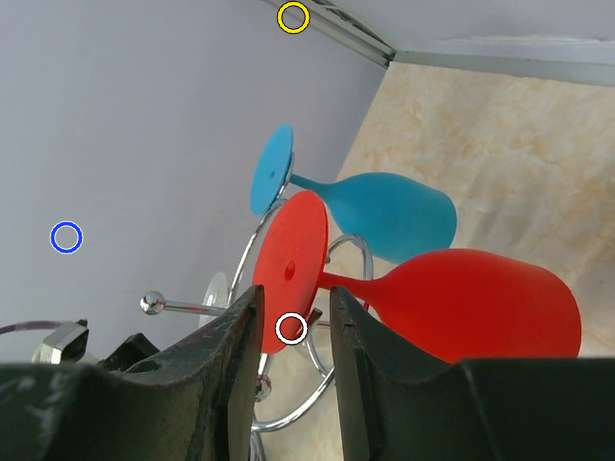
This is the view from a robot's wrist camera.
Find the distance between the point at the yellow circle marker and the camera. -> About 60.7 cm
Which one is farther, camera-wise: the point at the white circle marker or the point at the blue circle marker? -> The point at the blue circle marker
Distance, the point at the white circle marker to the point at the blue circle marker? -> About 64.6 cm
